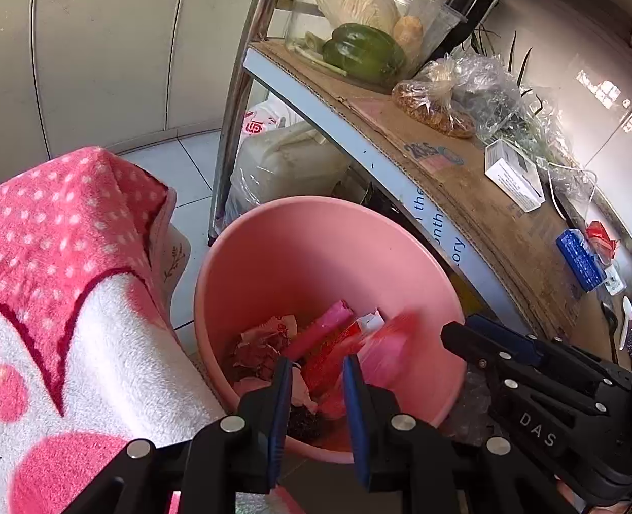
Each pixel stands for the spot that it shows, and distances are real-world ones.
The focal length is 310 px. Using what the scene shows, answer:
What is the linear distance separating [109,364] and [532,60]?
717 mm

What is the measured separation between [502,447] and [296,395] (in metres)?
0.293

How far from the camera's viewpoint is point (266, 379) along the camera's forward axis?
0.339 meters

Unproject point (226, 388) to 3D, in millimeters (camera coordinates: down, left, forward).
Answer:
(75, 53, 165)

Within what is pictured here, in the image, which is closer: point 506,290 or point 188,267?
point 506,290

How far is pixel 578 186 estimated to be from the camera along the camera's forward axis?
37.6cm

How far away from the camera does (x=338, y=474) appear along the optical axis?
40.0 centimetres

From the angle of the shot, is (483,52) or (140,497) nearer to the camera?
(140,497)

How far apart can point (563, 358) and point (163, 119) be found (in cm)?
108.3

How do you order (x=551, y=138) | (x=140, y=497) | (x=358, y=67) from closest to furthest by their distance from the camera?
(x=140, y=497) → (x=358, y=67) → (x=551, y=138)

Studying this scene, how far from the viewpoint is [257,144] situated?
1.549ft

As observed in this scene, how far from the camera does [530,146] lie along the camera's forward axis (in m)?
0.378

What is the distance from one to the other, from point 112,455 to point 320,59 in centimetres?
43.3

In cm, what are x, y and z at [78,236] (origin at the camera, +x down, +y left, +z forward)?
(-1.6, 14.0, 14.5)

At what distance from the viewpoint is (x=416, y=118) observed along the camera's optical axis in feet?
1.091

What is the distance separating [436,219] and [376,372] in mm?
167

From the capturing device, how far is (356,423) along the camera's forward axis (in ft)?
0.259

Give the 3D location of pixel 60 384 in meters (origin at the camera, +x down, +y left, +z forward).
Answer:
(0.059, 0.129, 0.107)

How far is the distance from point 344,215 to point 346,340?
15.0cm

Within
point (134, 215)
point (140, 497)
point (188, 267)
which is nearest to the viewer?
point (140, 497)

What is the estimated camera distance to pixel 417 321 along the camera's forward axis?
30.7cm

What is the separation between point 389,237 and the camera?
0.303m
